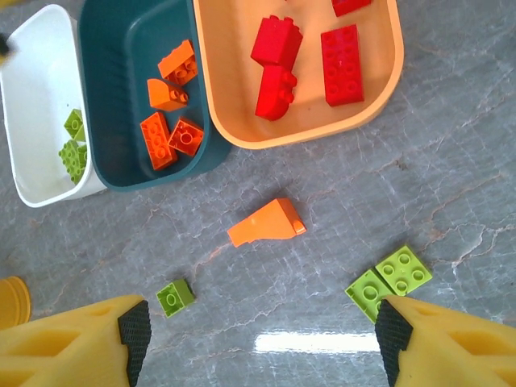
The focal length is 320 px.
Operator: Which is safer from a crop that removes the bottom part of the photo, the orange wedge or the small green brick @ (176, 297)?
A. the orange wedge B. the small green brick
Robot: A
Operator: Would a robot that believes the orange wedge is further right than the small green brick @ (176, 297) in this view be mistaken?
A. yes B. no
Robot: B
Operator: To crop this photo so the orange wedge is cut out but the small green brick @ (176, 297) stays in, which side should be trimmed: right or left?
A. left B. right
Robot: B
